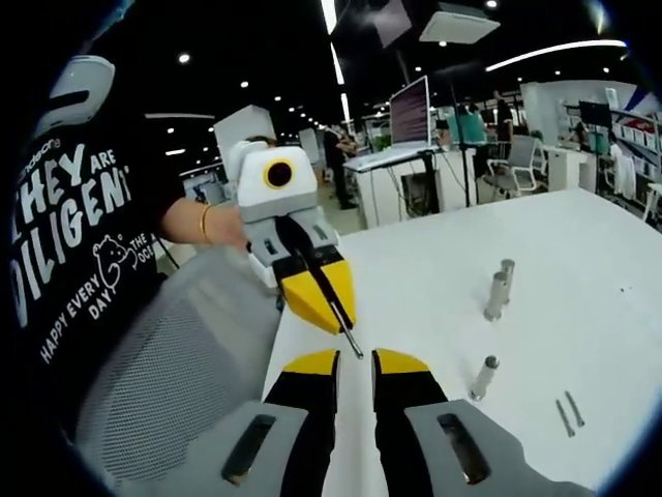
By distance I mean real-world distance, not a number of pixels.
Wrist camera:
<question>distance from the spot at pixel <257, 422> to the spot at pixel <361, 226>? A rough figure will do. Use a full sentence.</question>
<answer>A string stretched from the spot at pixel <257, 422> to the spot at pixel <361, 226> would measure 271cm.</answer>
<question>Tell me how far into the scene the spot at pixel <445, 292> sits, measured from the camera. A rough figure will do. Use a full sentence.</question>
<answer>The spot at pixel <445, 292> has a depth from the camera of 30cm.</answer>
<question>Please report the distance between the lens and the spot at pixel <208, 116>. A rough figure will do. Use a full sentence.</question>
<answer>The spot at pixel <208, 116> sits 306cm from the camera.</answer>
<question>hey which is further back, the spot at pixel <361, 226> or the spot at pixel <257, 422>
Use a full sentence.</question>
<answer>Comparing the spot at pixel <257, 422> and the spot at pixel <361, 226>, the more distant object is the spot at pixel <361, 226>.</answer>
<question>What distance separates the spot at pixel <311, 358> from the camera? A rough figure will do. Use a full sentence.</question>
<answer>In this image, the depth of the spot at pixel <311, 358> is roughly 9cm.</answer>
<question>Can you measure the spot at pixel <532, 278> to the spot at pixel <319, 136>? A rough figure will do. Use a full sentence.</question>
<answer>The Euclidean distance from the spot at pixel <532, 278> to the spot at pixel <319, 136> measures 512cm.</answer>
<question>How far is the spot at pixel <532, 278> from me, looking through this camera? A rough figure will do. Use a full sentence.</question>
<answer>The depth of the spot at pixel <532, 278> is 26cm.</answer>
